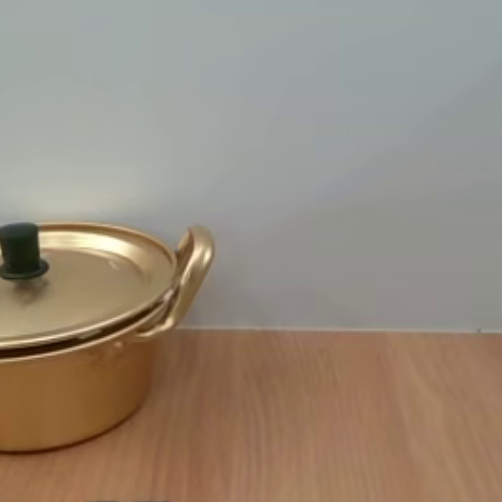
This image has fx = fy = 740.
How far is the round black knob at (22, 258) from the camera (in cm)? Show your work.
Real size: about 3.0 cm
Edges: (21, 223), (24, 278)
Size in pixels = sqrt((24 - 21)^2 + (278 - 223)^2) = 55 px
Depth = focal length * real size / size in pixels = 740 * 3.0 / 55 = 40.4 cm
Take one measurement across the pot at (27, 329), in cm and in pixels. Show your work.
Real size: about 12.0 cm
Edges: (14, 225), (14, 451)
Size in pixels = 451 - 225 = 226 px
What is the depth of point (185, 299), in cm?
40.1
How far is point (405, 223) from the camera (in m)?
0.462
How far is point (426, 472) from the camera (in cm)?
36.4
